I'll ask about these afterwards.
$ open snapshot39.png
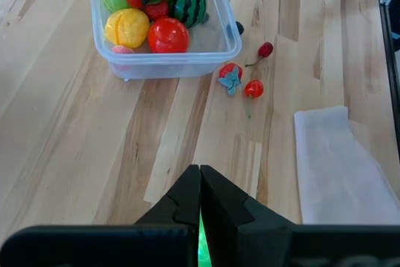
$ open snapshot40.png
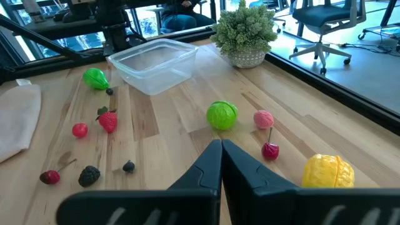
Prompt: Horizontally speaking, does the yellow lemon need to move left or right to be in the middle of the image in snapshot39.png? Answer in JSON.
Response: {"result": "right"}

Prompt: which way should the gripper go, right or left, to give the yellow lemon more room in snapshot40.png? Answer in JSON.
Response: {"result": "left"}

